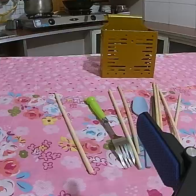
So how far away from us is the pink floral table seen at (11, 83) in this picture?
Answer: 41.6 centimetres
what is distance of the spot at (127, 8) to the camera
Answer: 201.6 centimetres
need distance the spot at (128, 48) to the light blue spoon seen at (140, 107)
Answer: 18.1 centimetres
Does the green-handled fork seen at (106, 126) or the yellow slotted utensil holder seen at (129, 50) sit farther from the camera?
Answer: the yellow slotted utensil holder
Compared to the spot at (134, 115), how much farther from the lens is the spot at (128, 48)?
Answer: 11.6 centimetres
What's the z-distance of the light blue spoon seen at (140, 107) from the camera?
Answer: 34.5 centimetres
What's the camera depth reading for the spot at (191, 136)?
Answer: 27.8 centimetres
